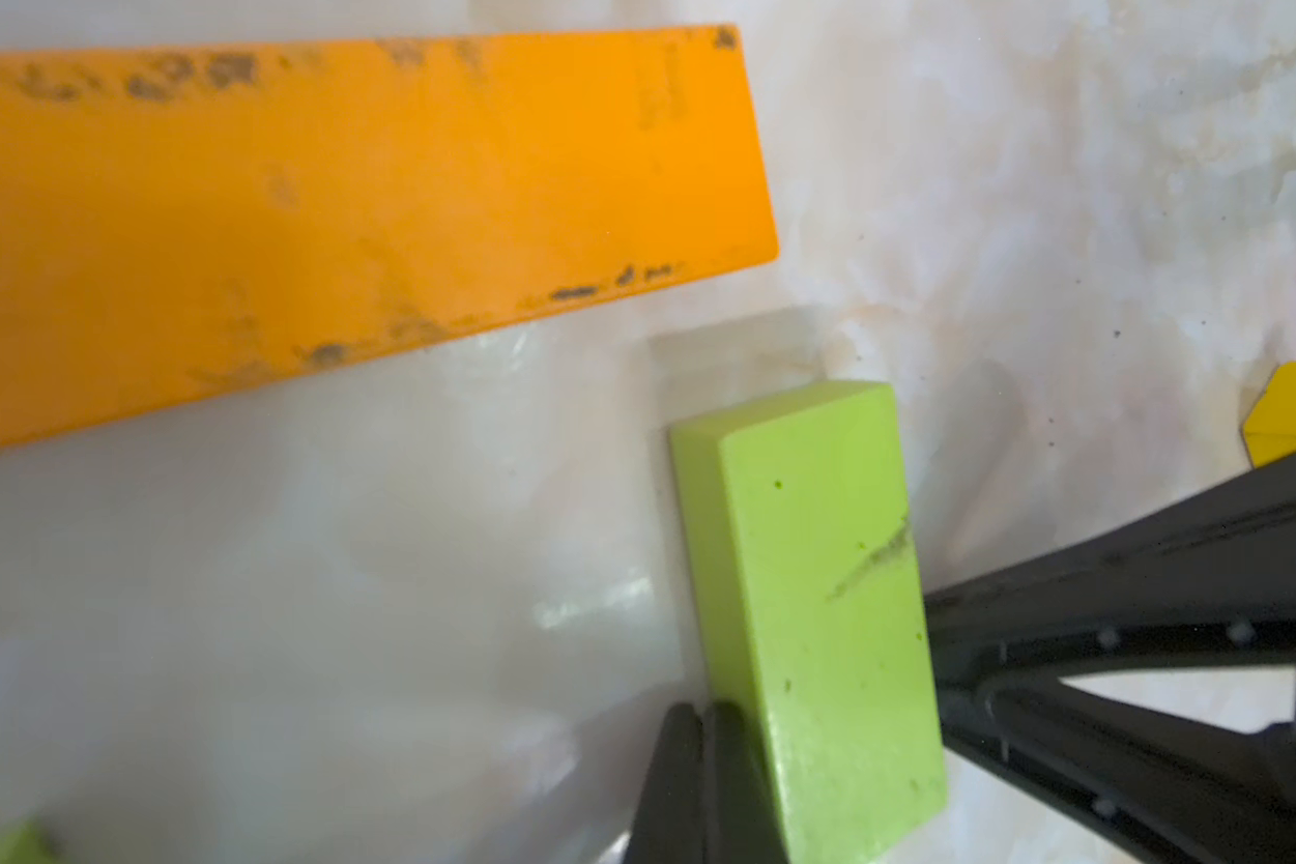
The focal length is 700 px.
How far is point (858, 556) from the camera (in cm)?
9.1
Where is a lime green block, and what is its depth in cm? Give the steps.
Position in the image: (787, 467)
Endpoints: (707, 659), (926, 624)
Apparent size = √((926 − 707)² + (659 − 624)²) = 222 px
Physical size ≈ 3.0 cm
Distance = focal length × physical size / apparent size = 700 × 3.0 / 222 = 9.5 cm
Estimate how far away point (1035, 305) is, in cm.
13.8
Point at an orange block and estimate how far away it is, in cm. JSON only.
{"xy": [41, 243], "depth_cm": 5.4}
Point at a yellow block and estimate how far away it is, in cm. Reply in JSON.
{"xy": [1285, 421], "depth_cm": 17.4}
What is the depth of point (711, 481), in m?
0.086
